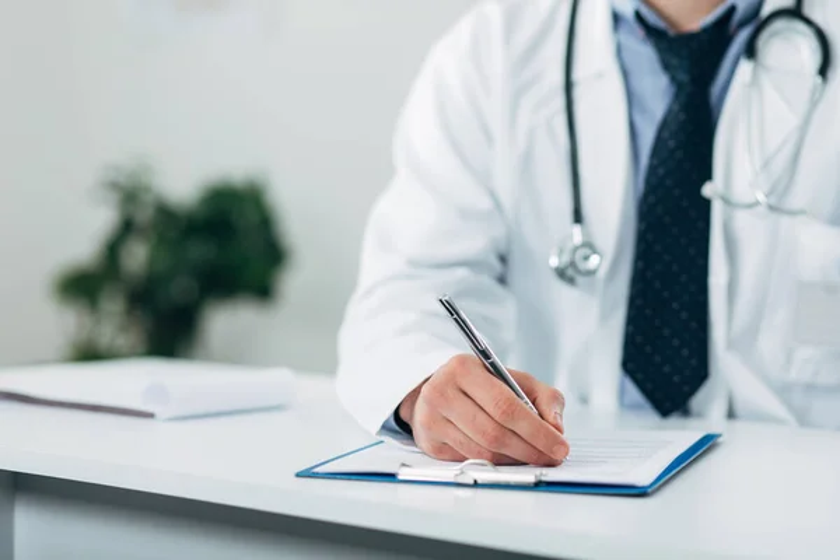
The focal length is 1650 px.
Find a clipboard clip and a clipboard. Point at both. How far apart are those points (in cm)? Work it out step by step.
Clipboard clip: pixel (468, 475), depth ≈ 121.8 cm
Clipboard: pixel (506, 480), depth ≈ 121.0 cm
Offset across the image ≈ 2.8 cm
Depth offset = 121.8 − 121.0 = 0.8 cm
Distance = √(offset across the image² + depth offset²) = √(2.8² + 0.8²) = 2.9 cm
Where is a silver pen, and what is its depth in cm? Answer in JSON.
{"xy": [483, 350], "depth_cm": 129.8}
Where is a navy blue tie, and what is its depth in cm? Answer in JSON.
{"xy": [676, 227], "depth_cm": 172.8}
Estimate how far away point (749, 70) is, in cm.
172.6
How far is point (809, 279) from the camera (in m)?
1.682
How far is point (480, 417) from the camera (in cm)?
128.0
